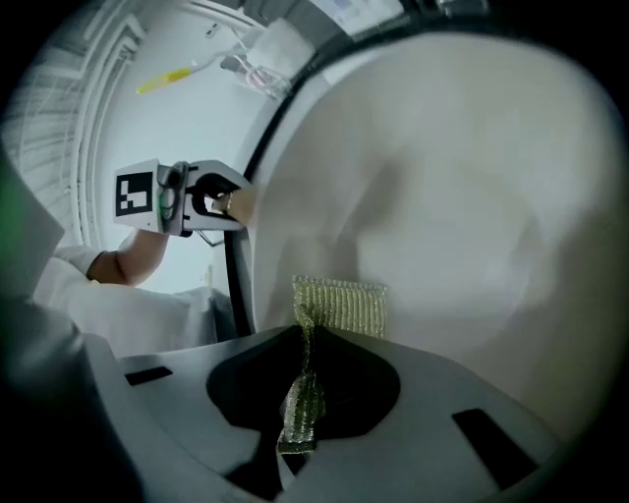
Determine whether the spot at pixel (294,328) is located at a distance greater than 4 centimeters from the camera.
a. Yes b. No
a. Yes
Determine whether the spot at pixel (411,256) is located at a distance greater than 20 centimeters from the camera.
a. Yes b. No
b. No
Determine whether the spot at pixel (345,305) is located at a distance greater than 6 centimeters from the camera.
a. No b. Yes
b. Yes
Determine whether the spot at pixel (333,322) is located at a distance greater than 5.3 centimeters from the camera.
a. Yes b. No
a. Yes
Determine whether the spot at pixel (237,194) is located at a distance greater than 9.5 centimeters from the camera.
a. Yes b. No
a. Yes
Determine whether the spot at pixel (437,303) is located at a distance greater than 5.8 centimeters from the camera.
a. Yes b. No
a. Yes
